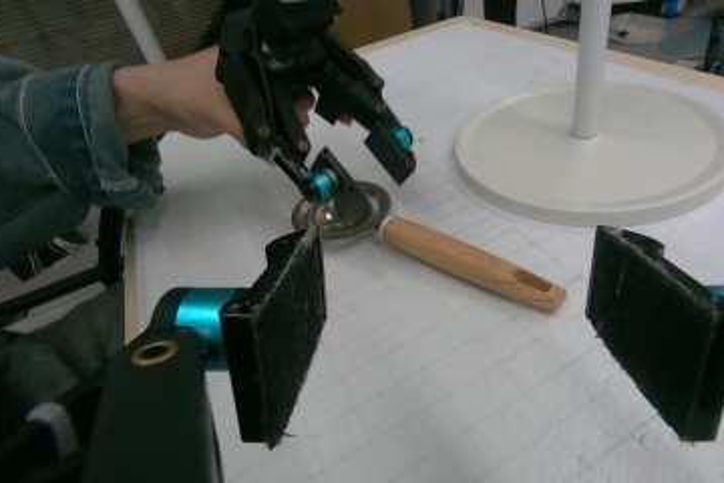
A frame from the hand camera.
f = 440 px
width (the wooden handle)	0.02 metres
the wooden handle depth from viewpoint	0.26 metres
